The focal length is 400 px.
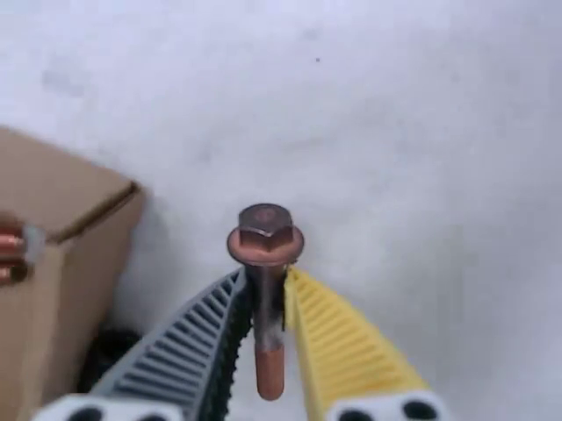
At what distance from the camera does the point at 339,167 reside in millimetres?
125

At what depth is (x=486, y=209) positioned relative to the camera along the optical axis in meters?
0.133

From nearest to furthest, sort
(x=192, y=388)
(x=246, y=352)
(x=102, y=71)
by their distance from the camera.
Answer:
(x=192, y=388) → (x=102, y=71) → (x=246, y=352)

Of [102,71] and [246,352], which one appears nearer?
[102,71]

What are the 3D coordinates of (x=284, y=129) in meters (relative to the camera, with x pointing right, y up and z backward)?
(0.001, 0.025, -0.119)

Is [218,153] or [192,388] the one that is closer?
[192,388]

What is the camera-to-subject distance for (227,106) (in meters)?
0.117

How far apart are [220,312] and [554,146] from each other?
112mm

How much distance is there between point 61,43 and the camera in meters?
0.112

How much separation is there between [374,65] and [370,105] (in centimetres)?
1.1

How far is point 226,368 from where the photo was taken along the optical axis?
0.307 ft

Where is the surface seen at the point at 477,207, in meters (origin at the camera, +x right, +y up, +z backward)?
(0.066, 0.001, -0.133)

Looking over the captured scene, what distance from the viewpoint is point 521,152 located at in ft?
0.406

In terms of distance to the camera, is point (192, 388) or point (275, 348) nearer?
point (192, 388)

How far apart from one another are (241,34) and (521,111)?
0.084 metres

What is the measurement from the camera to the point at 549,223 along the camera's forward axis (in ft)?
0.445

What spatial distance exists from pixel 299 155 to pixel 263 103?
19 millimetres

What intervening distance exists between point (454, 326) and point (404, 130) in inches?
3.33

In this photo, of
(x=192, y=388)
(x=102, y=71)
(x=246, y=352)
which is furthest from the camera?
(x=246, y=352)

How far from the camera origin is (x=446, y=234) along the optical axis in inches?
5.40

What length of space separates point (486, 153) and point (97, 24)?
0.119m

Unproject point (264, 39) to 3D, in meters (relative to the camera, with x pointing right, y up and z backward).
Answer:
(-0.004, 0.047, -0.108)

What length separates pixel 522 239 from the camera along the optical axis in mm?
139
